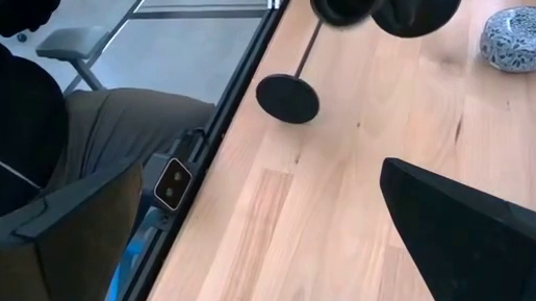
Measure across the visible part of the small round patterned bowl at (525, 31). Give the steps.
Real size ≈ 6.3 cm
Edges: (524, 6), (524, 72)
Apparent size = 72 - 6 = 66 px
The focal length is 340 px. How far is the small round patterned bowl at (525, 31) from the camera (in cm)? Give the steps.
Depth = focal length · real size / apparent size = 340 · 6.3 / 66 = 32.5 cm
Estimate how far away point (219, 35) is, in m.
1.87
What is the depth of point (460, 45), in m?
0.36
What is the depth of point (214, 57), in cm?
176.7
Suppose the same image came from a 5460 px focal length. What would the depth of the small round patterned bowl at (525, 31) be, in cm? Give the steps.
Depth = focal length · real size / apparent size = 5460 · 6.3 / 66 = 521.2 cm
